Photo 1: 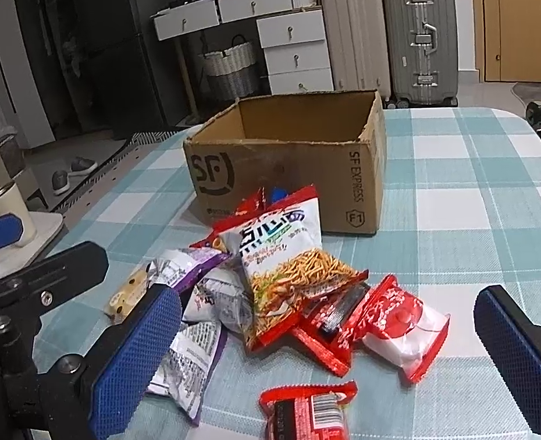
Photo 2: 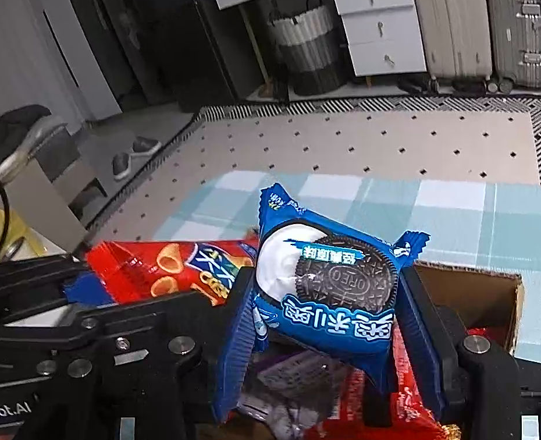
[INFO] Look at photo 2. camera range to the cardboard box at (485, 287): 19 cm
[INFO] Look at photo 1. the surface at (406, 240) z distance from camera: 36 cm
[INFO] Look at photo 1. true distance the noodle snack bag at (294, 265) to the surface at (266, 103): 33 cm
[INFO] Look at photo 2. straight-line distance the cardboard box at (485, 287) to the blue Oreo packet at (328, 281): 14 cm
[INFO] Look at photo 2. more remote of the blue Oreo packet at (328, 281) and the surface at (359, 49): the surface at (359, 49)
